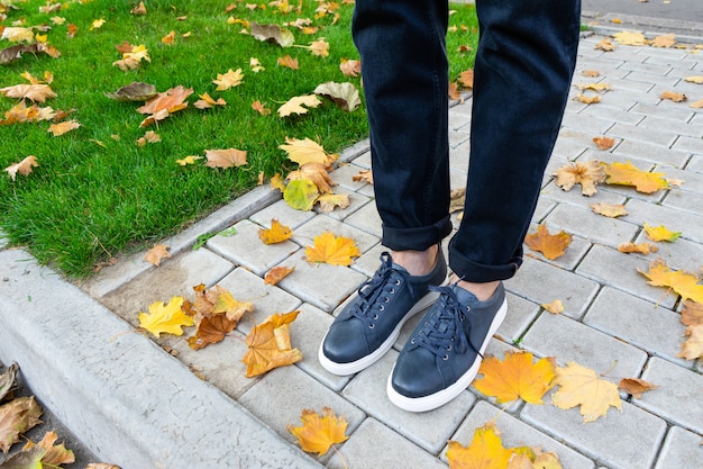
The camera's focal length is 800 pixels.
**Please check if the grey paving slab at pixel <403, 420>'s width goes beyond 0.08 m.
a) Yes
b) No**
a)

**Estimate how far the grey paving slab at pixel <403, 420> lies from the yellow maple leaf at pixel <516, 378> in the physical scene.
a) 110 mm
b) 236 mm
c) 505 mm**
b)

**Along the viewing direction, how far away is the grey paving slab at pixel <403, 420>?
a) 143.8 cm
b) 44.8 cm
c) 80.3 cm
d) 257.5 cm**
a)

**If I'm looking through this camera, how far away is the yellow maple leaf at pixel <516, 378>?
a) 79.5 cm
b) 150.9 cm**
b)

